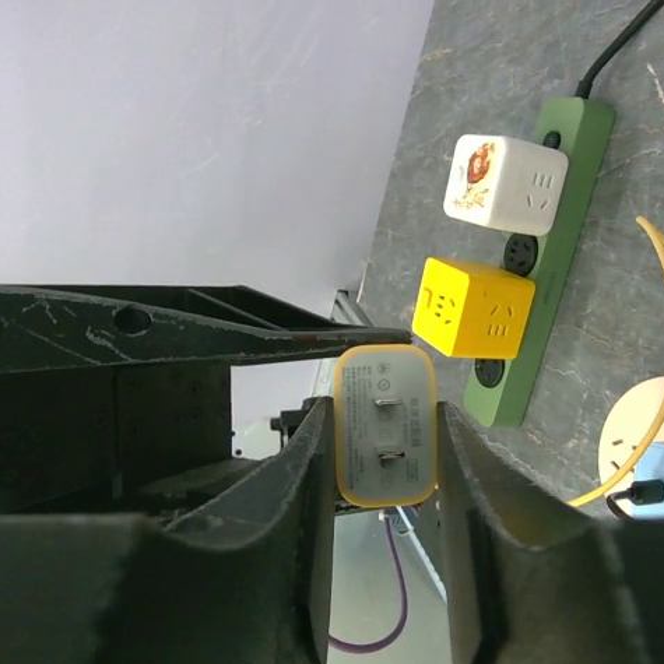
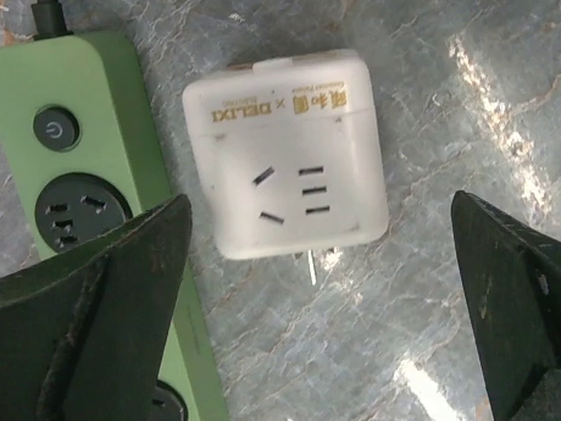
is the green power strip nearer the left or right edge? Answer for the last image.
left
